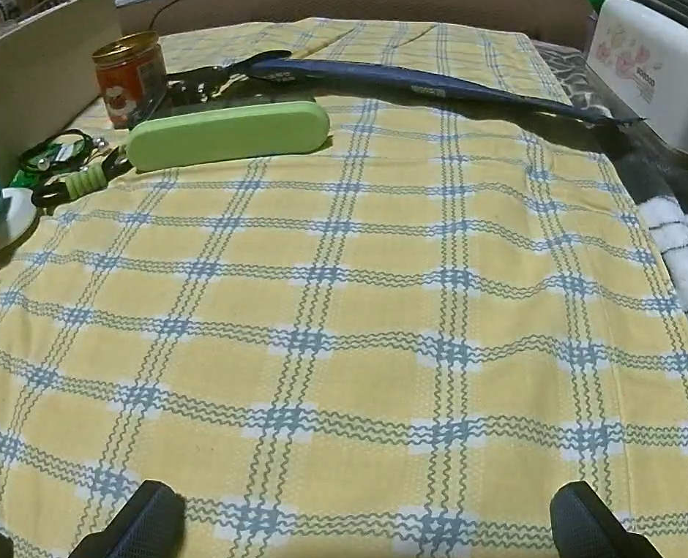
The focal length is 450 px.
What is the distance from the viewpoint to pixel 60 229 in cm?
19.9

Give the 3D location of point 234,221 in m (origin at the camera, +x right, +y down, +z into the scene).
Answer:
(-0.047, -0.025, 0.189)

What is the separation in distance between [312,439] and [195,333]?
5.7cm

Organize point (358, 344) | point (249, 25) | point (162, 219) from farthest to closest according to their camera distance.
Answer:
point (249, 25) > point (162, 219) > point (358, 344)

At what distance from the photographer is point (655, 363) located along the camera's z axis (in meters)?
0.125

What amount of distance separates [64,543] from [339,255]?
5.33 inches

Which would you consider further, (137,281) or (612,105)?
(612,105)

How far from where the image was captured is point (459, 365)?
131 mm

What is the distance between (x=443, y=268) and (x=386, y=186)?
0.194 feet

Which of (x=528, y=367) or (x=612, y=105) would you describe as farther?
(x=612, y=105)

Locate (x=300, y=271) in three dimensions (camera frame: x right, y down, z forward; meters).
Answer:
(-0.016, -0.003, 0.164)

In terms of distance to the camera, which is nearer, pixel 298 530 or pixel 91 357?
pixel 298 530

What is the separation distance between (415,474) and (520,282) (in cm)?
8.3

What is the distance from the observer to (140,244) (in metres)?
0.183

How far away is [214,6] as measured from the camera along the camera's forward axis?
0.885 m

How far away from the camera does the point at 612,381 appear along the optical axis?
0.400ft

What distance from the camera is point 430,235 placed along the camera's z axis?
0.575 feet

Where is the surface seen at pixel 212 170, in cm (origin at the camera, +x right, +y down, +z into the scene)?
(-6.7, -5.7, 22.2)

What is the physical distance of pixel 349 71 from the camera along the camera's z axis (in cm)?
26.0

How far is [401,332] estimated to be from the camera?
0.141 meters

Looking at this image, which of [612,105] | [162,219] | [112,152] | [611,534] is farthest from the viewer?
[612,105]

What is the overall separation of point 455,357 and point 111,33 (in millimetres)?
405

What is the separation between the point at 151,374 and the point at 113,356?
1.9 centimetres
